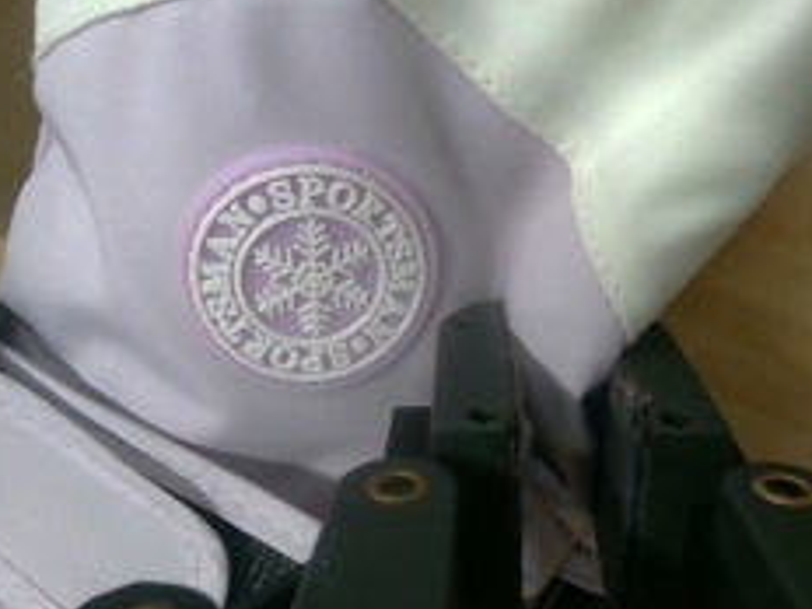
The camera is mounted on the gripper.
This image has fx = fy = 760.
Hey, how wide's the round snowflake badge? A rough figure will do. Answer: Around 25mm.
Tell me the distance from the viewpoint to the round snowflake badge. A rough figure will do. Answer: Around 84mm.
